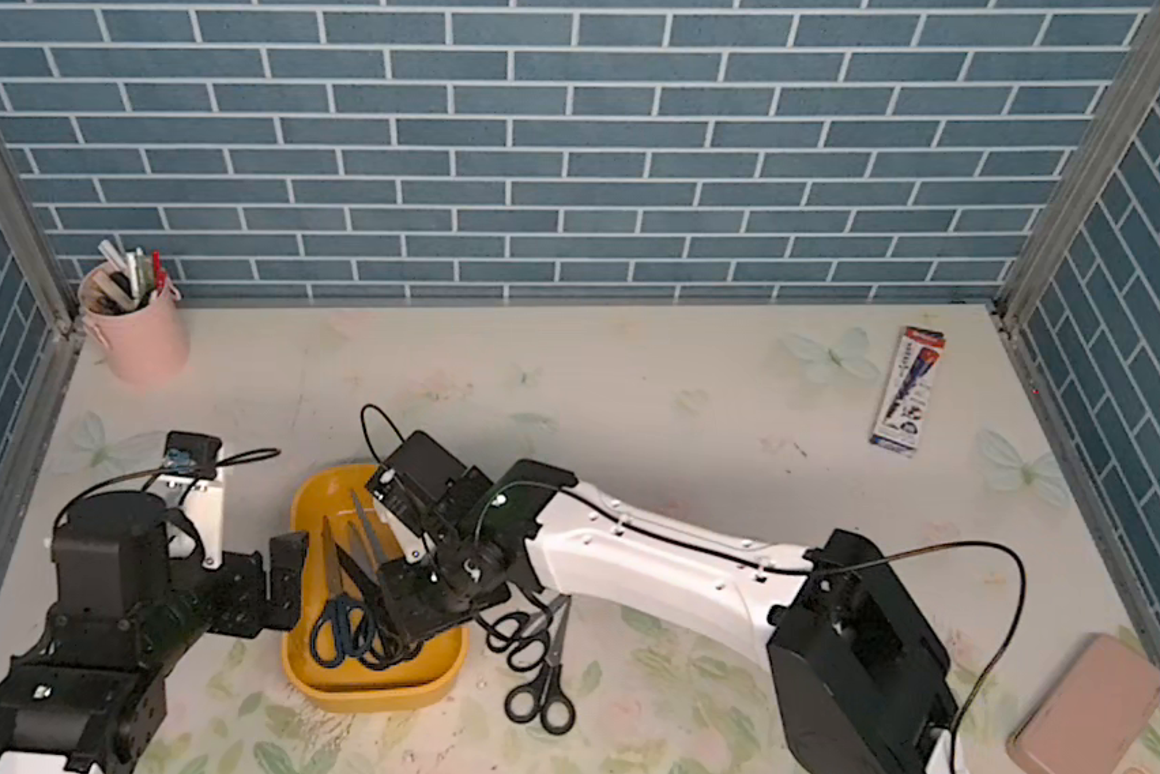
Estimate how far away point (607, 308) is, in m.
1.273
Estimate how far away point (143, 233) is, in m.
1.187
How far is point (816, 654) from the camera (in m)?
0.522
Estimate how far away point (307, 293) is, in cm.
126.8
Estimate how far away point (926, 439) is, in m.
1.106
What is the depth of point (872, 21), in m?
0.979
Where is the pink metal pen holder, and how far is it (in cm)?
(147, 345), 109.8 cm
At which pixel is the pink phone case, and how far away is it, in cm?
(1084, 724), 90.0 cm
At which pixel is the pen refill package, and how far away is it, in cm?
(901, 414), 111.8 cm
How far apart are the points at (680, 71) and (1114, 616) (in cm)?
69.2
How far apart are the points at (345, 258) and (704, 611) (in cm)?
76.6
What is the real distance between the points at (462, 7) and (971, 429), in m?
0.716
